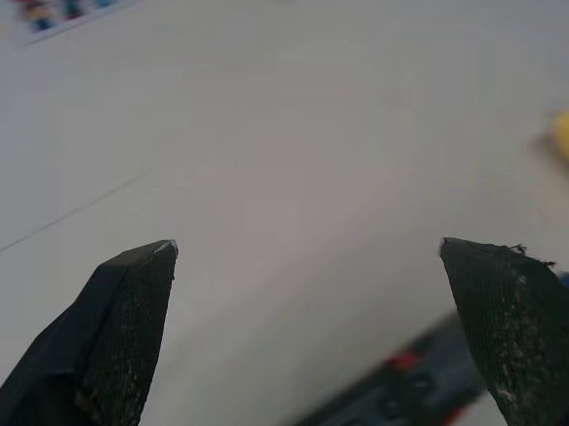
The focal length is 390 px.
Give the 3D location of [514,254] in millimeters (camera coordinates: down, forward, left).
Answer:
(9, 81, -48)

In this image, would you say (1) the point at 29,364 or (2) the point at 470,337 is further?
(2) the point at 470,337

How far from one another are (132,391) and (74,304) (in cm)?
2.0

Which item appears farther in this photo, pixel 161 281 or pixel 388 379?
pixel 388 379

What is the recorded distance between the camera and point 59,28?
15.25 inches

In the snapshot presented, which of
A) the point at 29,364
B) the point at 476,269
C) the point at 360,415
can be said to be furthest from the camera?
the point at 360,415

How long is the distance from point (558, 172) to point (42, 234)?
33.3 cm

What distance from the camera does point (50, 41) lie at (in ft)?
1.247

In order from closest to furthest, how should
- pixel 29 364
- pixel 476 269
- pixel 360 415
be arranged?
1. pixel 29 364
2. pixel 476 269
3. pixel 360 415

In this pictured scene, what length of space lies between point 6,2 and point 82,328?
43.5 centimetres

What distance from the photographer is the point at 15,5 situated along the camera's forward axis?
0.359 metres

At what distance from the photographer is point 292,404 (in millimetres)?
160

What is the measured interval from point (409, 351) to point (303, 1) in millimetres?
364

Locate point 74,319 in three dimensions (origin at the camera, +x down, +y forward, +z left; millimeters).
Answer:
(18, 62, 35)

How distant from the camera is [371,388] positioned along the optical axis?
152mm

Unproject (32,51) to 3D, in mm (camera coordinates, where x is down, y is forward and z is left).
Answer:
(-160, 371, 249)

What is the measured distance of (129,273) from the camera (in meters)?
0.072

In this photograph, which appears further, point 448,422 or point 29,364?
point 448,422

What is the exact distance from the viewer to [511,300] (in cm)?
7.3

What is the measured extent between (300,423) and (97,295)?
0.114 m

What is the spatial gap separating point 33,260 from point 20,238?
0.076 ft

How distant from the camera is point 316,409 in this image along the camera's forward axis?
0.165 m

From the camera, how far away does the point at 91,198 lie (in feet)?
0.846
